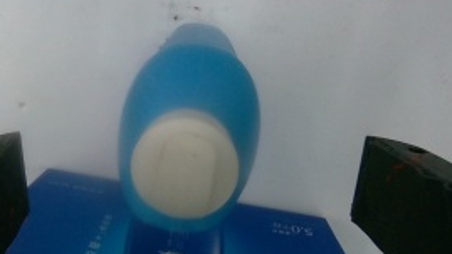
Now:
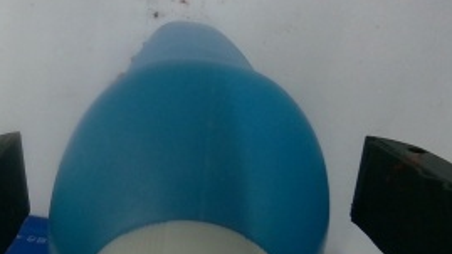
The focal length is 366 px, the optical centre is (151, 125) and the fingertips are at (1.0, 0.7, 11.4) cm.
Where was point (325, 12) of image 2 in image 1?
[304, 18]
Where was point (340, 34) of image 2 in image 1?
[316, 35]
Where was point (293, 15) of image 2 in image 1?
[280, 20]
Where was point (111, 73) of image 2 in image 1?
[141, 61]
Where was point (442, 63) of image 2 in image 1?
[396, 57]
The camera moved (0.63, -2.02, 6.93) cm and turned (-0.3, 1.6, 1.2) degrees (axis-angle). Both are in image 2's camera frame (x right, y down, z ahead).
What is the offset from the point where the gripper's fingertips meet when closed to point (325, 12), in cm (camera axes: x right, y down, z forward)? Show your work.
Match in image 1: (304, 18)
Lens distortion: small
Corrected for the turn = (304, 18) rotated by (0.3, -1.6, -1.2) degrees = (290, 14)
Shift in x = 290 - 325 = -35 px
Pixels from centre = 290 - 151 = 139 px
Depth = (focal length * move right - pixels from centre * move ahead) / shift = (366 * 0.63 - 139 * 6.93) / (-35) = (230.58 - 963.27) / (-35) = -732.69 / (-35) = 20.9 cm
Right of the camera = (x - centre x) * depth / focal length = (325 - 151) * 20.9 / 366 = 9.9 cm
Down from the camera = (y - centre y) * depth / focal length = (12 - 125) * 20.9 / 366 = -6.5 cm
From the fingertips = (right, down, depth) - fingertips = (9.9, -6.5, 20.9) - (1.0, 0.7, 11.4) = (8.9, -7.2, 9.5) cm
Between the fingers? no
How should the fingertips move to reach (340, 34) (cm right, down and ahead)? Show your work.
Match in image 1: (316, 35)
Lens distortion: small
Corrected for the turn = (316, 35) rotated by (0.3, -1.6, -1.2) degrees = (302, 31)
Shift in x = 302 - 340 = -38 px
Pixels from centre = 302 - 151 = 151 px
Depth = (focal length * move right - pixels from centre * move ahead) / shift = (366 * 0.63 - 151 * 6.93) / (-38) = (230.58 - 1046.43) / (-38) = -815.85 / (-38) = 21.5 cm
Right of the camera = (x - centre x) * depth / focal length = (340 - 151) * 21.5 / 366 = 11.1 cm
Down from the camera = (y - centre y) * depth / focal length = (34 - 125) * 21.5 / 366 = -5.3 cm
From the fingertips = (right, down, depth) - fingertips = (11.1, -5.3, 21.5) - (1.0, 0.7, 11.4) = (10.1, -6.0, 10.1) cm
Between the fingers? no
